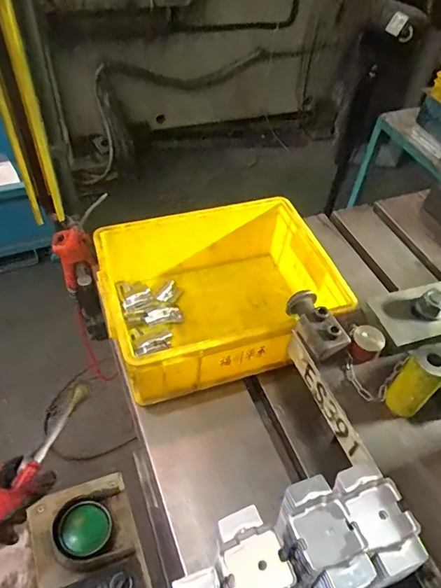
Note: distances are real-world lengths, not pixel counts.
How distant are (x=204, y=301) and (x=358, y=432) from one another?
362 millimetres

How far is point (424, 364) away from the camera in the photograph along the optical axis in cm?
46.6

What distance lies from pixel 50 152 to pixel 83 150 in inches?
67.28

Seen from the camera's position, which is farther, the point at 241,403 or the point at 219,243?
the point at 219,243

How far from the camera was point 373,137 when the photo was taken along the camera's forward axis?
1.54 metres

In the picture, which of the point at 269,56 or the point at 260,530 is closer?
the point at 260,530

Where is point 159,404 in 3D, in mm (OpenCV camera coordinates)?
(-89, 163, 659)

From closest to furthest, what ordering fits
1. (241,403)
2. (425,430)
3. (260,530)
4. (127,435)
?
(260,530) < (425,430) < (241,403) < (127,435)

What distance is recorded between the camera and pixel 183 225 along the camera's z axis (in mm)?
736

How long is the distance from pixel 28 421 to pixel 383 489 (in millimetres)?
1615

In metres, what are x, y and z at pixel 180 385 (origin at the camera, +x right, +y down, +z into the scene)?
(-0.059, 0.135, 0.659)

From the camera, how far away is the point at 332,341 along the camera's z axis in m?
0.55

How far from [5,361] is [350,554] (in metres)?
1.61

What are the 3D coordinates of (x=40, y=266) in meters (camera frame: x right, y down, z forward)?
(-0.893, -0.137, 2.216)

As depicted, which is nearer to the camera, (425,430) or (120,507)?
(425,430)

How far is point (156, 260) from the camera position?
776 millimetres

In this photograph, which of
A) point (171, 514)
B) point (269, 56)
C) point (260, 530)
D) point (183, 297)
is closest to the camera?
point (260, 530)

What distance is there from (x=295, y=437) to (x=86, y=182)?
2301 millimetres

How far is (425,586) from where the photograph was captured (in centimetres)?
44.8

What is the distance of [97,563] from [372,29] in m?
1.78

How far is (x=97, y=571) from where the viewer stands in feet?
2.06

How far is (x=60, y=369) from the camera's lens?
172.0 cm

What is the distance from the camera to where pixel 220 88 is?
8.911 ft
